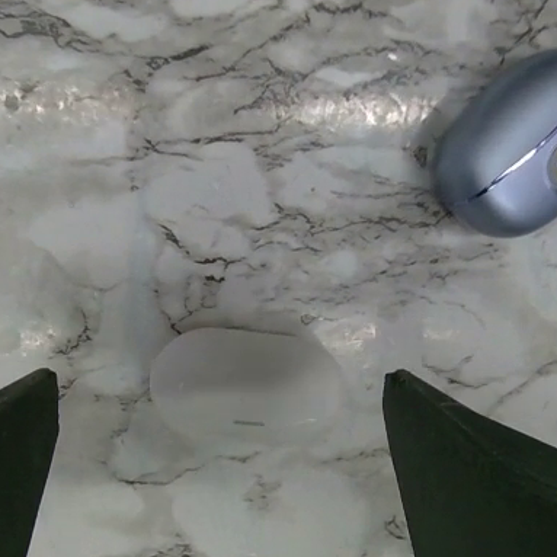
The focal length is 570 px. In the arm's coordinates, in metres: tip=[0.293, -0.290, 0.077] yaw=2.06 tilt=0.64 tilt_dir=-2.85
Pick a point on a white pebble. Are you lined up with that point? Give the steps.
White pebble: at (246, 384)
Going straight down, the gripper lands at: (203, 324)
Gap right in the picture ≈ 0.015 m
Gap up in the picture ≈ -0.024 m
Picture right, in the arm's axes = (cos(yaw), sin(yaw)) = (cos(2.06), sin(2.06)) = (-0.470, 0.883)
Picture up, in the arm's axes = (-sin(yaw), cos(yaw)) = (-0.883, -0.470)
Move = gap right * picture right + gap up * picture up = 0.015 * (-0.470, 0.883) + (-0.024) * (-0.883, -0.470) = (0.014, 0.025) m
New position = tip + move = (0.293, -0.290) + (0.014, 0.025) = (0.307, -0.265) m
Length of the move = sqrt(0.014^2 + 0.025^2) = 0.029 m
Lined up (within 0.02 m)? 0.029 >= 0.02, so no
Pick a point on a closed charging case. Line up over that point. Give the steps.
Closed charging case: at (530, 141)
Going straight down, the gripper lands at: (203, 324)
Gap right in the picture ≈ 0.099 m
Gap up in the picture ≈ 0.062 m
Picture right, in the arm's axes = (cos(yaw), sin(yaw)) = (cos(2.06), sin(2.06)) = (-0.470, 0.883)
Picture up, in the arm's axes = (-sin(yaw), cos(yaw)) = (-0.883, -0.470)
Move = gap right * picture right + gap up * picture up = 0.099 * (-0.470, 0.883) + 0.062 * (-0.883, -0.470) = (-0.101, 0.058) m
New position = tip + move = (0.293, -0.290) + (-0.101, 0.058) = (0.192, -0.232) m
Length of the move = sqrt((-0.101)^2 + 0.058^2) = 0.116 m
Already lined up (within 0.02 m)? 0.116 >= 0.02, so no
